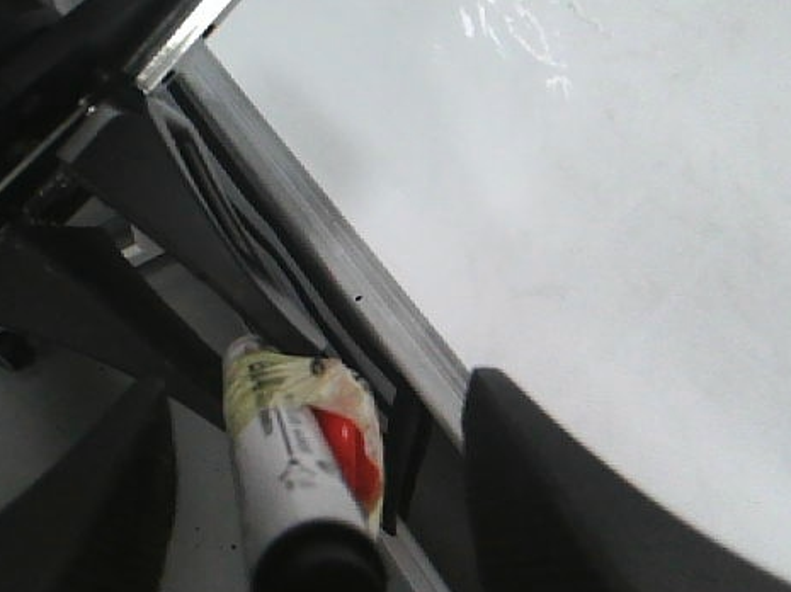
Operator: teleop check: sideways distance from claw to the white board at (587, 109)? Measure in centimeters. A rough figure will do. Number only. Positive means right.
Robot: +9
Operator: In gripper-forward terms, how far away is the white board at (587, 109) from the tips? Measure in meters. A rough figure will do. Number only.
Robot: 0.16
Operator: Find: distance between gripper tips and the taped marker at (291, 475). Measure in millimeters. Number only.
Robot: 16
